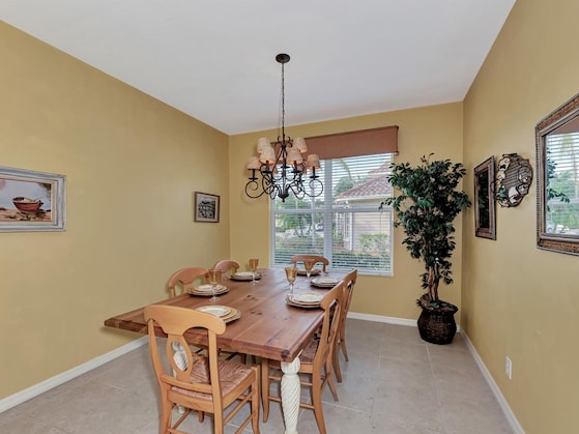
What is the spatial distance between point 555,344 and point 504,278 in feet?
2.49

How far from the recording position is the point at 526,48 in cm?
176

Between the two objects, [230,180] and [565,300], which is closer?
[565,300]

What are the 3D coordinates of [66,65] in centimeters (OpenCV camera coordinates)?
(-192, -131, 249)

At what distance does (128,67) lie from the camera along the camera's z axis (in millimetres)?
2724

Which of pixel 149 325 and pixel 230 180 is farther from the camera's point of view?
pixel 230 180

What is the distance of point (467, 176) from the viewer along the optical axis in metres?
3.16

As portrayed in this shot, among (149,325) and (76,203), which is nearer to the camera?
(149,325)

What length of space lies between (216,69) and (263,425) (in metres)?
2.96

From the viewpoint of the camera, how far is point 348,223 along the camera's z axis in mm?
4045

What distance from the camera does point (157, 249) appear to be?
3.39m

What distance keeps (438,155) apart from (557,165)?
2258 millimetres

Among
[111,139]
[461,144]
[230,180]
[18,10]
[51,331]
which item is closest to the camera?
[18,10]

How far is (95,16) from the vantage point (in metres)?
2.06

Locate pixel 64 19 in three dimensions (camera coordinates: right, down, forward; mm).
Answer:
(-1638, -1441, 2100)

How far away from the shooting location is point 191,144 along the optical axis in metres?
3.92

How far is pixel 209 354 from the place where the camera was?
138cm

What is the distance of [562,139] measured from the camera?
1.36m

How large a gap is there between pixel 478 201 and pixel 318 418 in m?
2.33

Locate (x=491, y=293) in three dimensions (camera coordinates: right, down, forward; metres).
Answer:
(1.69, 0.64, 2.40)

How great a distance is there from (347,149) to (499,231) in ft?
6.98

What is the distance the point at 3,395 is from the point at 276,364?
1970mm

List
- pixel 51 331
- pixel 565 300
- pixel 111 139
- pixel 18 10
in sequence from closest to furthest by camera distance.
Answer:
pixel 565 300 → pixel 18 10 → pixel 51 331 → pixel 111 139
